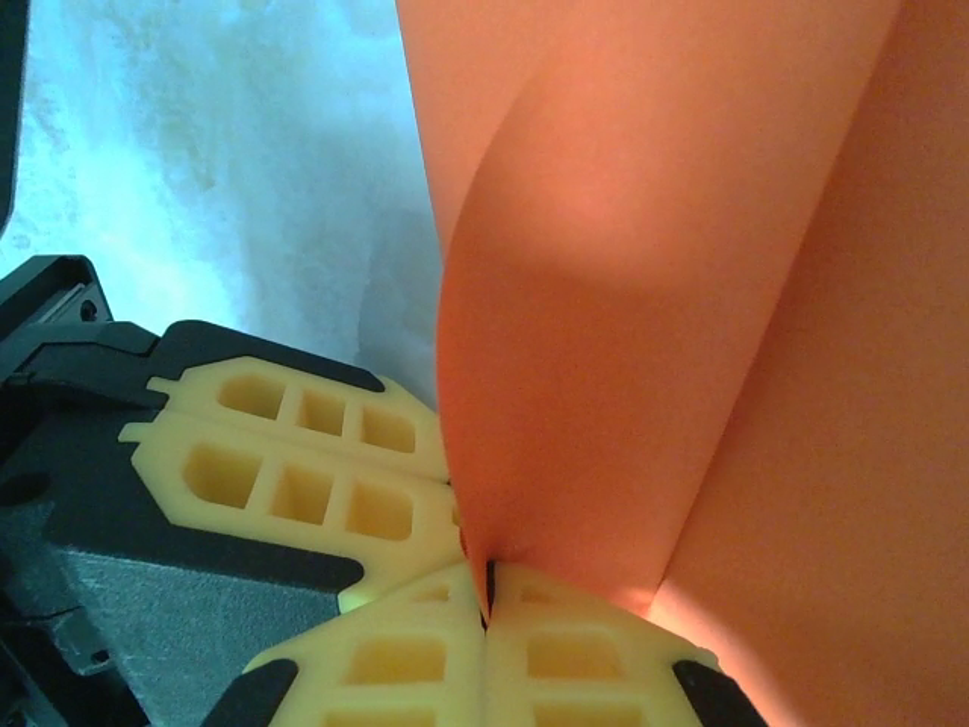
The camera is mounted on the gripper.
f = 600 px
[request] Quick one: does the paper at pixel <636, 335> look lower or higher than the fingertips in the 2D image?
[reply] Higher.
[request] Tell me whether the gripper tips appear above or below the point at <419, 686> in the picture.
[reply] Above.
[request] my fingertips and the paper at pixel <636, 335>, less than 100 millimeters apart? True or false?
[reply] True.
